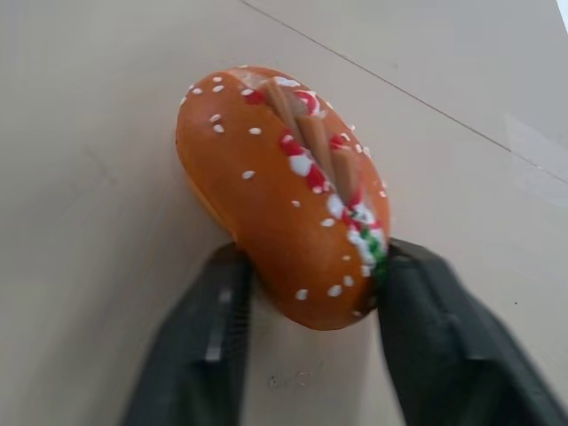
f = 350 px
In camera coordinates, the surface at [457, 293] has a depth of 6.6 cm.
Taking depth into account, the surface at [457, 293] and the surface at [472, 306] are 0.3 cm apart.
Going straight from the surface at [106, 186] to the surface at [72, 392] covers 5.6 cm.
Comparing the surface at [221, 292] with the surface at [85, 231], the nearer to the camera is the surface at [221, 292].
